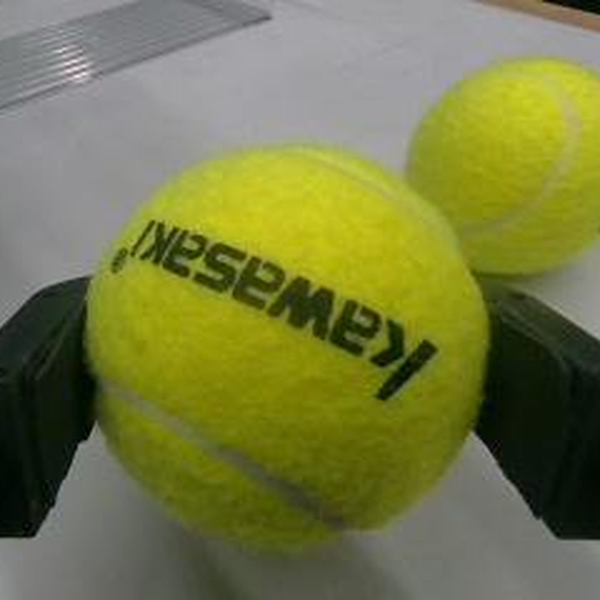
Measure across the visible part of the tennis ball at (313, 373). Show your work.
Actual size ≈ 5.0 cm
Endpoints: (143, 203), (426, 486)
Size in the image = √((426 - 143)² + (486 - 203)²) = 400 px
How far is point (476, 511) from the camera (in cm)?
13.0
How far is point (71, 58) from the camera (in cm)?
32.6
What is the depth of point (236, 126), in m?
0.265
